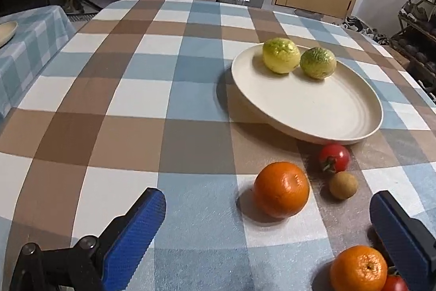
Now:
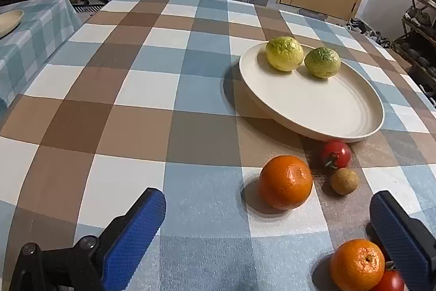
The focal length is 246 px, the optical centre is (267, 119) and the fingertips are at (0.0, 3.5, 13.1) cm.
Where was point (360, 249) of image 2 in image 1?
[361, 256]
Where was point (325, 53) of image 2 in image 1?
[320, 53]
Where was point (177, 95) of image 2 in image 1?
[169, 103]
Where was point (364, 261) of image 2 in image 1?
[365, 269]
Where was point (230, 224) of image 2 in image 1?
[225, 235]
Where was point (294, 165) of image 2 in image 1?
[289, 172]
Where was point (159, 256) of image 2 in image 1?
[154, 269]
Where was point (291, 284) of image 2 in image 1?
out of view
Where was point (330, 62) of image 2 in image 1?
[325, 62]
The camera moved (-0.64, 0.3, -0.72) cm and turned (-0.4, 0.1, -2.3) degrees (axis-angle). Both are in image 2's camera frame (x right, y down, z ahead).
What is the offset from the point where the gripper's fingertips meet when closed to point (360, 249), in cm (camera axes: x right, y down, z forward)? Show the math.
In image 1: (361, 256)
Lens distortion: too large to triangulate
Depth: about 15.0 cm
Right of the camera: about 6.7 cm
Down from the camera: about 9.3 cm
From the fingertips = (right, down, depth) - fingertips = (6.7, 9.3, 15.0) - (0.0, 3.5, 13.1) = (6.7, 5.8, 1.9) cm
Would closing now pinch that exact spot? no
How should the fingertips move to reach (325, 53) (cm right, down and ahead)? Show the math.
In image 1: (320, 53)
Lens distortion: small
With the camera's turn undone = (320, 53) rotated by (0.4, -0.1, 2.3) degrees = (322, 53)
Shift in x = 322 - 325 = -3 px, too small to triangulate
Depth: about 34.3 cm
Right of the camera: about 8.5 cm
Down from the camera: about -9.6 cm
From the fingertips = (right, down, depth) - fingertips = (8.5, -9.6, 34.3) - (0.0, 3.5, 13.1) = (8.5, -13.1, 21.2) cm
Would closing now pinch that exact spot? no
